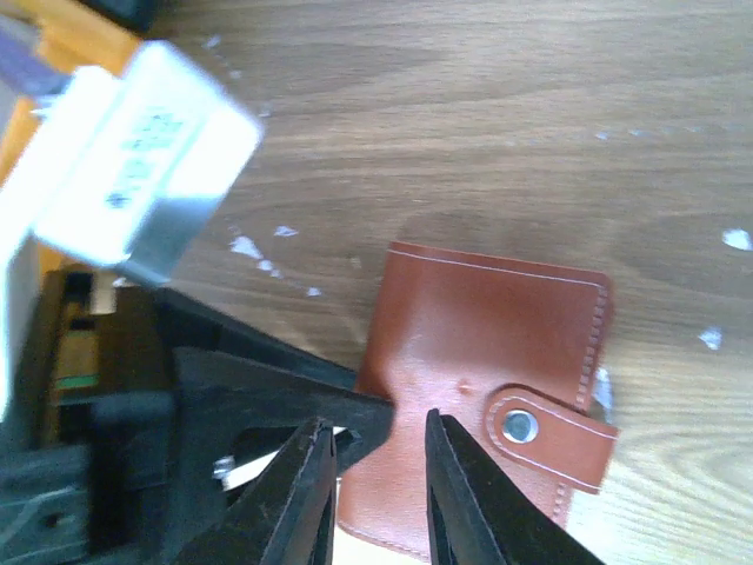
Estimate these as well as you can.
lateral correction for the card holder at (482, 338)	right
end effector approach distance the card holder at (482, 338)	5.3 centimetres
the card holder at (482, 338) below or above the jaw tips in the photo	above
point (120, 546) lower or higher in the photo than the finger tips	lower
